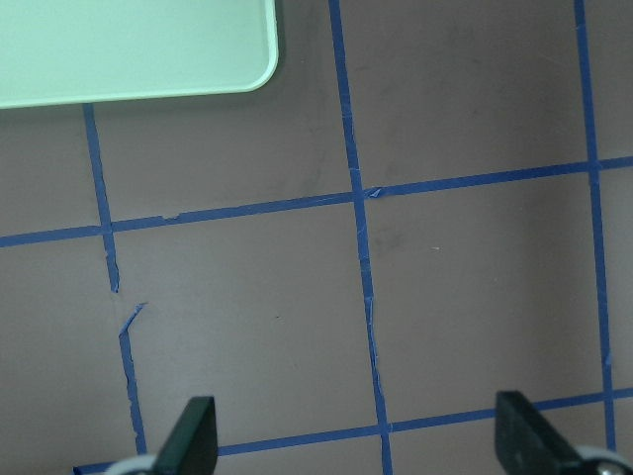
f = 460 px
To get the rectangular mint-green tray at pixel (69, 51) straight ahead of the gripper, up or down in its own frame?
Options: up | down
up
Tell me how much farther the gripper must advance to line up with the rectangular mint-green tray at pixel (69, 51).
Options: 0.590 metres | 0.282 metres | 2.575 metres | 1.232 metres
0.282 metres
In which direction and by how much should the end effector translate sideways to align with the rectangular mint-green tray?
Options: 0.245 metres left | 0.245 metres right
0.245 metres left
